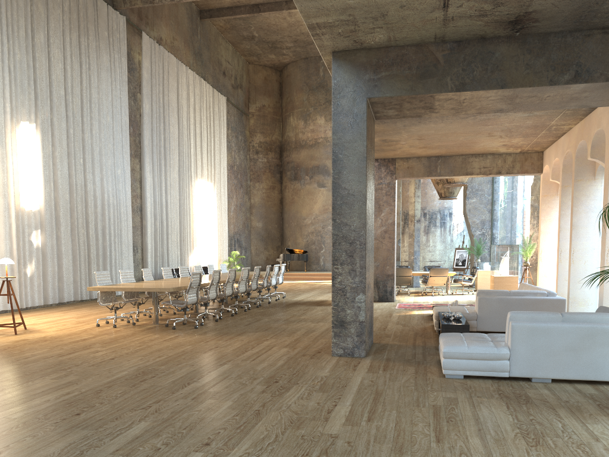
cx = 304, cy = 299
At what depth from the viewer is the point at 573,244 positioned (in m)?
10.6

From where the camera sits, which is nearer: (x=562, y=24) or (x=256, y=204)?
(x=562, y=24)

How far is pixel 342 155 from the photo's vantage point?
21.7 ft

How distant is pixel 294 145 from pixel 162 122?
431 inches

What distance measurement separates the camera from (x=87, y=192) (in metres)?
14.6

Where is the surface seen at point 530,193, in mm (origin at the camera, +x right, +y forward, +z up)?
(16126, 37342, 7578)

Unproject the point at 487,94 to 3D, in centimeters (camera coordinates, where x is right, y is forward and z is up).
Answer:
(222, 634, 249)

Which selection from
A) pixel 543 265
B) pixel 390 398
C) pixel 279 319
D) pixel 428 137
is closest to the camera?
pixel 390 398

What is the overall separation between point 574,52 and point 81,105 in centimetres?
1267

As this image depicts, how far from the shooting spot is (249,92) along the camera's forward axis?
28505 mm

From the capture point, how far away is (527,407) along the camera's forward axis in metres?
4.57

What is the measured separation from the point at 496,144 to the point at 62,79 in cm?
1103

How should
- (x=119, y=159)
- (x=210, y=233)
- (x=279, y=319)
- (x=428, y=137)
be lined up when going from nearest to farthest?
(x=279, y=319) → (x=428, y=137) → (x=119, y=159) → (x=210, y=233)

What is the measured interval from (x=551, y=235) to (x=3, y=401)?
499 inches

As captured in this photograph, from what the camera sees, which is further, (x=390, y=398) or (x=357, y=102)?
(x=357, y=102)

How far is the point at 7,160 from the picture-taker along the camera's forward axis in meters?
11.8

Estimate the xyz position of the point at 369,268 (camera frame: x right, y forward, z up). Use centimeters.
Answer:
(89, 712, 42)

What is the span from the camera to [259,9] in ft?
70.6

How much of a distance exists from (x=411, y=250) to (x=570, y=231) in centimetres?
949

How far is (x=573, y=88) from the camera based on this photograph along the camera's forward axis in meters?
6.15

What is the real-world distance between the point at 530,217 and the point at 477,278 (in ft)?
8.62

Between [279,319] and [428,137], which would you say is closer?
[279,319]

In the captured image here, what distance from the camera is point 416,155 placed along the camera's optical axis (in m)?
13.5
